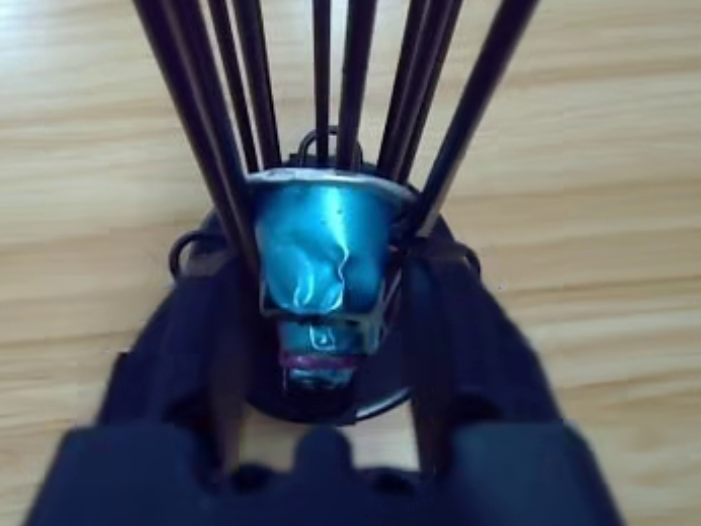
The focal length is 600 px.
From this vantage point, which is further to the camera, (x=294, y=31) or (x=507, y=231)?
(x=294, y=31)

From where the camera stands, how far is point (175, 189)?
254mm

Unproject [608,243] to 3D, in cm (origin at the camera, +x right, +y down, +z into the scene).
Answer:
(10.7, -0.8, 25.6)

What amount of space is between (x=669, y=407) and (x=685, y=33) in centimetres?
17.5

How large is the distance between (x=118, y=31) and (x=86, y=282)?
0.395ft

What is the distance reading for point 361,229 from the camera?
0.110 m

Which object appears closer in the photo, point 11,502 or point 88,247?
point 11,502

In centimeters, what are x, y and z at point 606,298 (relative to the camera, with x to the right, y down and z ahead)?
(10.4, 1.5, 24.9)

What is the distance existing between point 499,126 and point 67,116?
18.9cm

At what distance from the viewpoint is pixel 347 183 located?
0.110 meters

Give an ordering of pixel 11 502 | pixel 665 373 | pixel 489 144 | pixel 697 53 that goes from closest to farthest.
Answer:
pixel 11 502 < pixel 665 373 < pixel 489 144 < pixel 697 53

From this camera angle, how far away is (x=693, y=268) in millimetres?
255

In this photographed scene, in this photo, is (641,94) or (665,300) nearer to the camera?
(665,300)

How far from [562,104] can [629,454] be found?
15.1cm

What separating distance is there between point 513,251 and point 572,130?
0.064 m

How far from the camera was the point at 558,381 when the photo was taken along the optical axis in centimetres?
23.8

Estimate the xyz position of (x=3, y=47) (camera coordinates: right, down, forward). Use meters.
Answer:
(-0.158, -0.098, 0.269)

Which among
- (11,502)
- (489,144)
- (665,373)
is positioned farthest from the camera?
(489,144)

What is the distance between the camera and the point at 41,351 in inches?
9.02

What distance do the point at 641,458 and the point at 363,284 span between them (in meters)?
0.177

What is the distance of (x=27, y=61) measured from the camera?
0.268 meters

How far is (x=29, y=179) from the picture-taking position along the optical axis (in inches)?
9.88

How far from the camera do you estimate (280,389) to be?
0.221 meters
